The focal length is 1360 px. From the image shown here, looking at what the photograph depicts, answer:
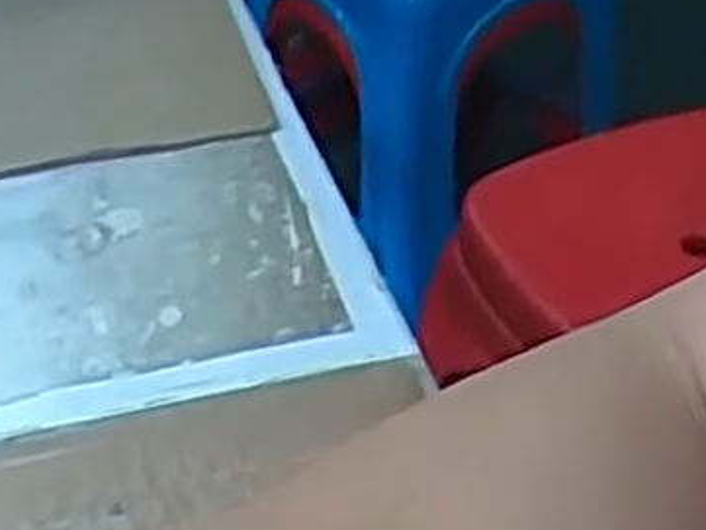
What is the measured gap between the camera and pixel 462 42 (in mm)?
1375

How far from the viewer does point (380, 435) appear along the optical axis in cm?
36.9

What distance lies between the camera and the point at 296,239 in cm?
53.5

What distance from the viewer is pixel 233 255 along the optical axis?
52.7 centimetres

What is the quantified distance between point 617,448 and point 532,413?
0.026 metres

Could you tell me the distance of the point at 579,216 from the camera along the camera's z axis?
3.438 feet

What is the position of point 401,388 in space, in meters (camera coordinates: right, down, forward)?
(0.016, 0.042, 0.463)

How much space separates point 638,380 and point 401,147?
3.405 ft

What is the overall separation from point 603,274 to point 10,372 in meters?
0.669

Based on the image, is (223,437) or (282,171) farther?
(282,171)

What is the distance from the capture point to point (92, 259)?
20.55 inches

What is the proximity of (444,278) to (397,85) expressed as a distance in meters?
0.386

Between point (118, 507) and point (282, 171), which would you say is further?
point (282, 171)

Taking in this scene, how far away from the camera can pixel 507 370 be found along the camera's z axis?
14.91 inches

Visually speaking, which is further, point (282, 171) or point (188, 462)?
point (282, 171)

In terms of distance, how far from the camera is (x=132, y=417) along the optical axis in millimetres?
456

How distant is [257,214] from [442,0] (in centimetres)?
83.0

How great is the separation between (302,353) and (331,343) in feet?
0.037

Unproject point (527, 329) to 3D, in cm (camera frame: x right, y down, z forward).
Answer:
(13.2, 5.0, 105.8)

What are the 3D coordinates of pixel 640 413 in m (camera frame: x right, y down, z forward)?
(0.072, 0.038, 0.351)

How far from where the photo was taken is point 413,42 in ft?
4.427
